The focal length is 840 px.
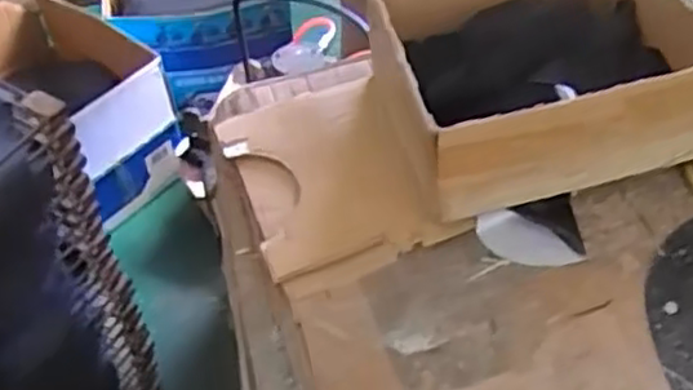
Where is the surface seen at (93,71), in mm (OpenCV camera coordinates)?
(-646, -317, 2185)

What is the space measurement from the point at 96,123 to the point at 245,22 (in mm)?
515

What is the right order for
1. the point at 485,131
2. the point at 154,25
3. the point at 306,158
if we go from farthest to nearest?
the point at 154,25, the point at 306,158, the point at 485,131

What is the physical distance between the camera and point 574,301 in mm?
828

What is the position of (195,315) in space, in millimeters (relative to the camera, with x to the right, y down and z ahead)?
(-322, 258, 1835)

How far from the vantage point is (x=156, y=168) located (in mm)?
1994

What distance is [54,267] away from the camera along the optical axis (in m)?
1.01

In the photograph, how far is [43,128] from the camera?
891 millimetres

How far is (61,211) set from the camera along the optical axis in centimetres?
97.7

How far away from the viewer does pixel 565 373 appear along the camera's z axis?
0.79 metres

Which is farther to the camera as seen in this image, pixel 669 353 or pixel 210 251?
pixel 210 251

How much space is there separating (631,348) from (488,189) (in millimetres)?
207

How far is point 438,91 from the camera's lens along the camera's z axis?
914 mm

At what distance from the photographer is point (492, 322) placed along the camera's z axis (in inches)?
32.54

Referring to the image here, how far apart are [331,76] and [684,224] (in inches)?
18.90

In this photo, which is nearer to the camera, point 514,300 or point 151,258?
point 514,300

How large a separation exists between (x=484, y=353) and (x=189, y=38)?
1.38 meters

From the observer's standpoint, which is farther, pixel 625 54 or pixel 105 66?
pixel 105 66

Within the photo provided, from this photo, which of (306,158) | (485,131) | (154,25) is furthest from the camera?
(154,25)

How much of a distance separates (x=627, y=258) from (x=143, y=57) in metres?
1.40

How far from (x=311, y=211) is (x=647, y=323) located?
0.38 meters

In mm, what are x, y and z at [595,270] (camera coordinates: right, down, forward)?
(255, 77, 845)

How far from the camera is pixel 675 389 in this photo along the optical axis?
76.2cm
